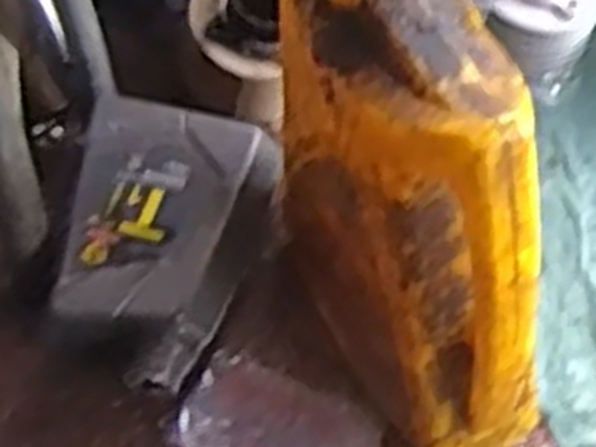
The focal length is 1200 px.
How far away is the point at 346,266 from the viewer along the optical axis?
2.350 ft

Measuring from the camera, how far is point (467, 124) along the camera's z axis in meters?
0.535

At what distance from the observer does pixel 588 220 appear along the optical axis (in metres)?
0.857

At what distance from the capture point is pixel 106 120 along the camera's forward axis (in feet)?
2.749

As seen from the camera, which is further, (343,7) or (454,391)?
(454,391)

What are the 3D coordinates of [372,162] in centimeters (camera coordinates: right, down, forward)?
(3.8, -3.1, 60.8)

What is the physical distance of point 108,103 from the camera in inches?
33.64

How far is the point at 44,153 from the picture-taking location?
89.1 centimetres

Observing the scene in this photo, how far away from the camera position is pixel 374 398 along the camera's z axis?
30.83 inches

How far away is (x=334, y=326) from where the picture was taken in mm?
782

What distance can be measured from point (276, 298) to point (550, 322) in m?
0.193

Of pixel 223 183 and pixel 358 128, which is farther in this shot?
pixel 223 183

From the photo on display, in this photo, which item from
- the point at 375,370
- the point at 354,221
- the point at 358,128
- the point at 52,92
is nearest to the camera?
the point at 358,128

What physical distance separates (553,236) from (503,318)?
0.266 metres

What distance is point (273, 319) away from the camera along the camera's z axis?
857 mm

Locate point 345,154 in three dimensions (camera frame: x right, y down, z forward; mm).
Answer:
(25, -36, 624)

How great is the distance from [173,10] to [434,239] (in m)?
0.403

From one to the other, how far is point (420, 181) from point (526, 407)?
19.8 cm

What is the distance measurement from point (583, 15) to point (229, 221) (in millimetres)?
317

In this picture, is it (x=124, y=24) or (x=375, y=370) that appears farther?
(x=124, y=24)

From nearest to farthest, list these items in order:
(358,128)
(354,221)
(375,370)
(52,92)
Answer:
1. (358,128)
2. (354,221)
3. (375,370)
4. (52,92)

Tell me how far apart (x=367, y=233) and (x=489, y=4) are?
1.013 ft

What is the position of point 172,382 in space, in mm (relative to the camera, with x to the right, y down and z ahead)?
(-80, 101, 776)
